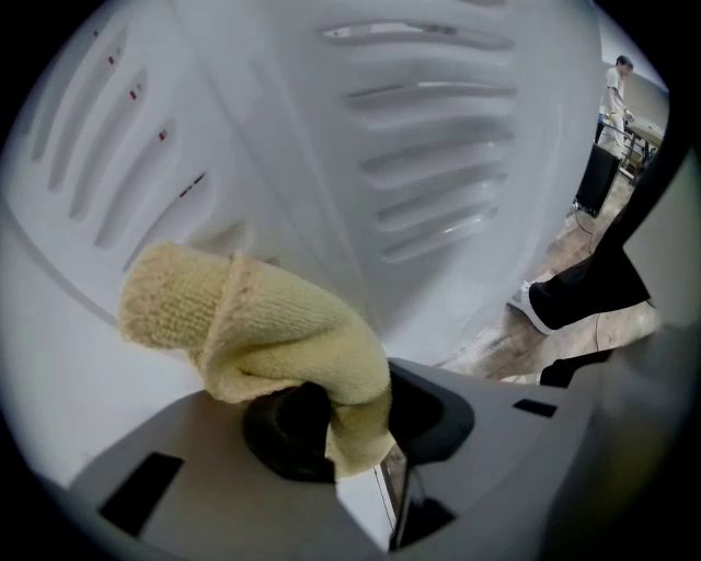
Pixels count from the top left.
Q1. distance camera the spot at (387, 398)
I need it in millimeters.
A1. 76 millimeters, roughly.

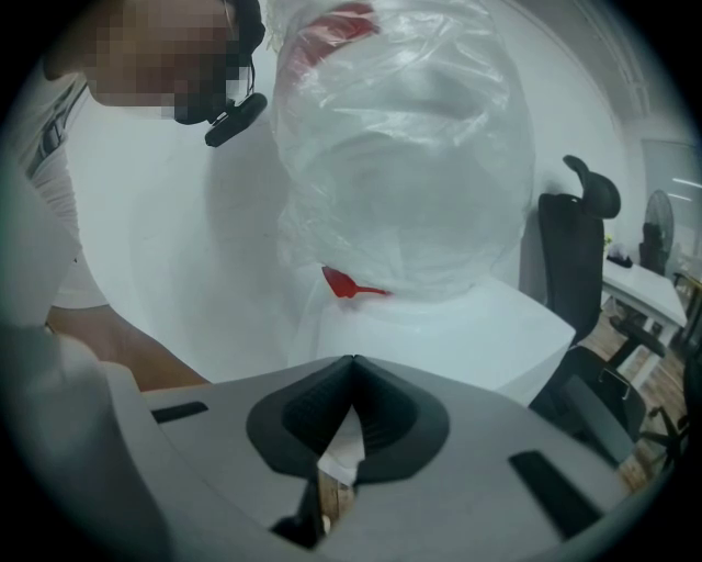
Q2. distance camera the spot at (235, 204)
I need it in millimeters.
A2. 264 millimeters, roughly.

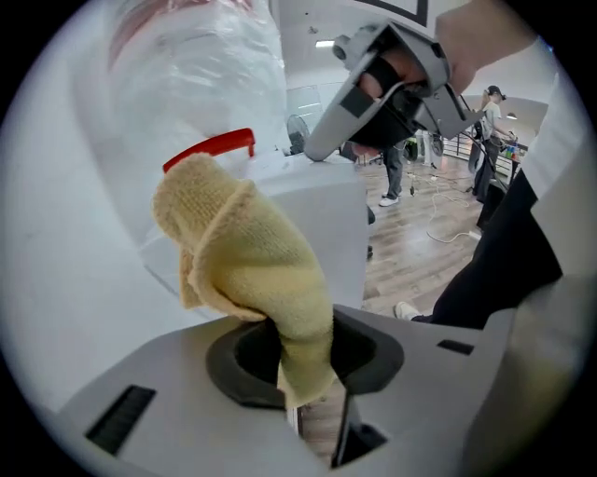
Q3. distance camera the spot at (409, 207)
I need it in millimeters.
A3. 1403 millimeters, roughly.

